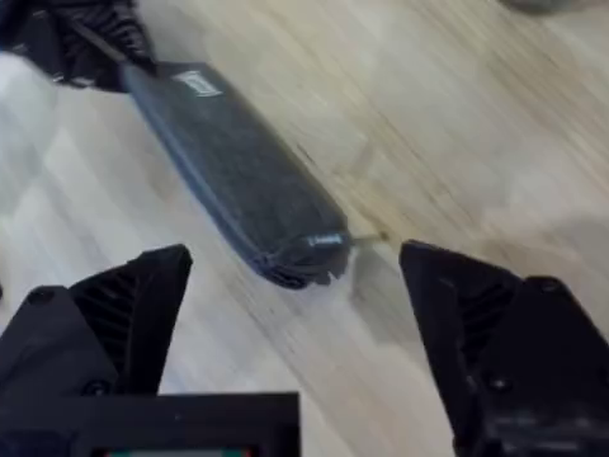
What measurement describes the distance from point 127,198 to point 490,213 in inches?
13.31

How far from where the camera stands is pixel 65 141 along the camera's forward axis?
19.60 inches

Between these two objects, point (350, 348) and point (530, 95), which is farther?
point (350, 348)

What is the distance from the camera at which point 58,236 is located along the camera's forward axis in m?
0.501

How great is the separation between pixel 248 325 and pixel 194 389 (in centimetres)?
8.7

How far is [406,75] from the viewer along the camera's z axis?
0.356 metres

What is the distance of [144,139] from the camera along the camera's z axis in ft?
1.495

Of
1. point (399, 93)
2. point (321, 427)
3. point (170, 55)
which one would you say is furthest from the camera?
point (170, 55)

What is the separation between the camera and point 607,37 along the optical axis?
12.08 inches

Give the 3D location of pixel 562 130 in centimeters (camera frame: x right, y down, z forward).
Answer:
(17.4, -6.7, 31.6)

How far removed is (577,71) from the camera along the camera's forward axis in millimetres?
313

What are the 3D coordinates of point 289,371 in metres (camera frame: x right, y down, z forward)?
(-0.013, 0.122, 0.396)

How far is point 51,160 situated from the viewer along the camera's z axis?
1.659 feet

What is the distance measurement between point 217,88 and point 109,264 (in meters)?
0.219

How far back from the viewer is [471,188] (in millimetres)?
339

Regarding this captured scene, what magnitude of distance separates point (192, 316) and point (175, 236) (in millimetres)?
77

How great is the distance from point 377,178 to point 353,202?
27 mm

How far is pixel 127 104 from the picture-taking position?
0.465 m

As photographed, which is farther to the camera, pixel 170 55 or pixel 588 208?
pixel 170 55

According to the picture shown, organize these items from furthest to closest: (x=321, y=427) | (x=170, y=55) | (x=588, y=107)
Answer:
1. (x=170, y=55)
2. (x=321, y=427)
3. (x=588, y=107)

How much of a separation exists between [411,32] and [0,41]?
31.4 centimetres

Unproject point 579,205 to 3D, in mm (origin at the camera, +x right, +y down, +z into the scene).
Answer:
(182, -16, 313)

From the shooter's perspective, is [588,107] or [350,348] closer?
[588,107]
